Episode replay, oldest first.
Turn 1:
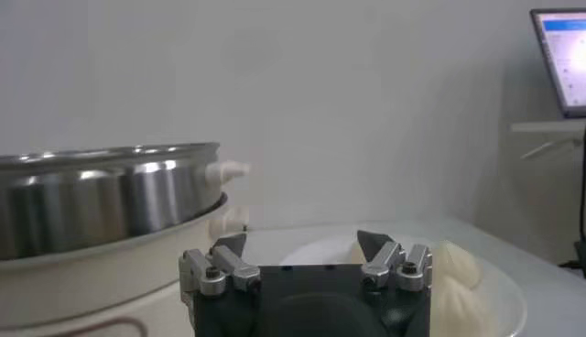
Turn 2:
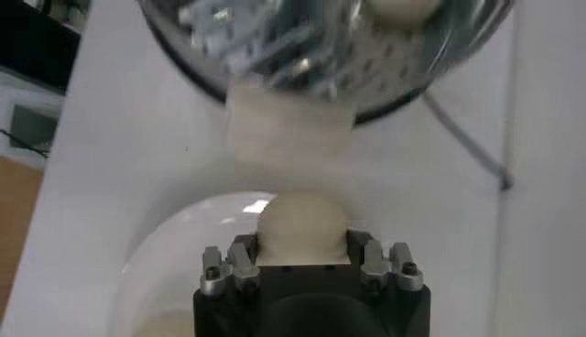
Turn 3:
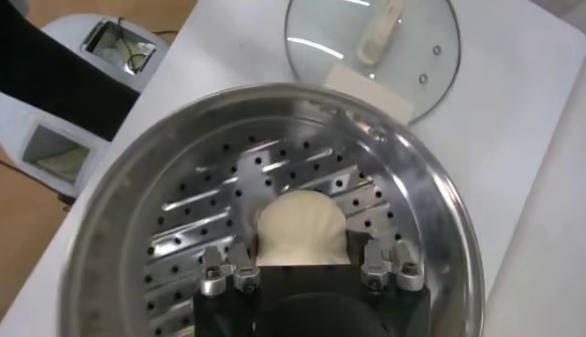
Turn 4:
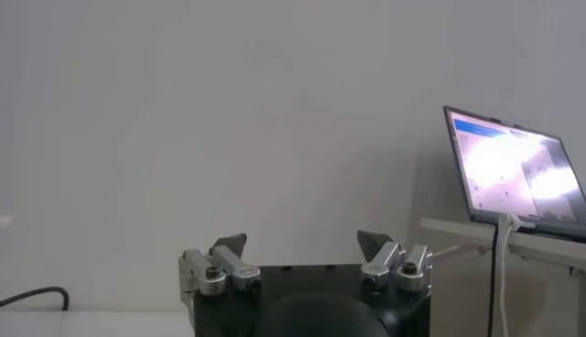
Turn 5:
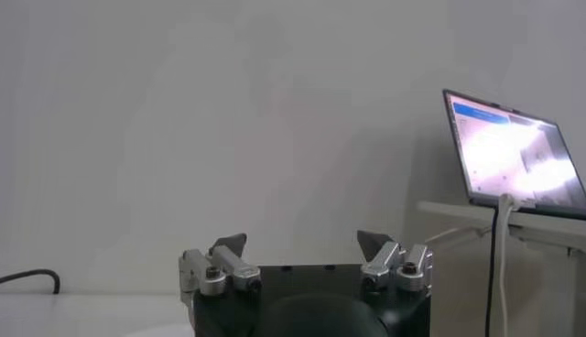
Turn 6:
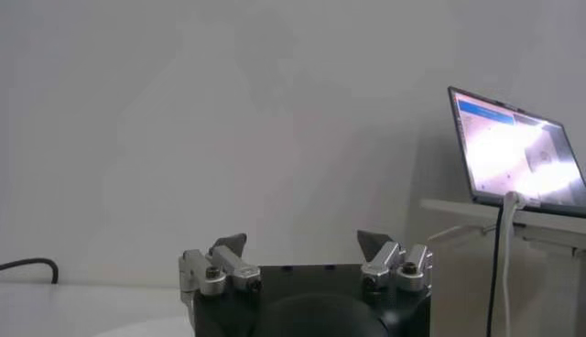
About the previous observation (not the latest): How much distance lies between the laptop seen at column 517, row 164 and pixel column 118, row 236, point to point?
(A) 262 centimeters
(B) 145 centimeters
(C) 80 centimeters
C
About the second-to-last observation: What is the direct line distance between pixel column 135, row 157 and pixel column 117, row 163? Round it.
3 centimeters
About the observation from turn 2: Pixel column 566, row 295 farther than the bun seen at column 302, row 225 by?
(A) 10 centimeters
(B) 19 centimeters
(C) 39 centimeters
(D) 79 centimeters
B
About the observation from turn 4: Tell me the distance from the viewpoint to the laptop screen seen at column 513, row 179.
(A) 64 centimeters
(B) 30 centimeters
A
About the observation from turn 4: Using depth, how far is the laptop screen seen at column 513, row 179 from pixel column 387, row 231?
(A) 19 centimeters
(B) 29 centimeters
B
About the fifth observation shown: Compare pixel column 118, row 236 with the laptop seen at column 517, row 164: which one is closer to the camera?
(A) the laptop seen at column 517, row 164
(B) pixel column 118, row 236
B
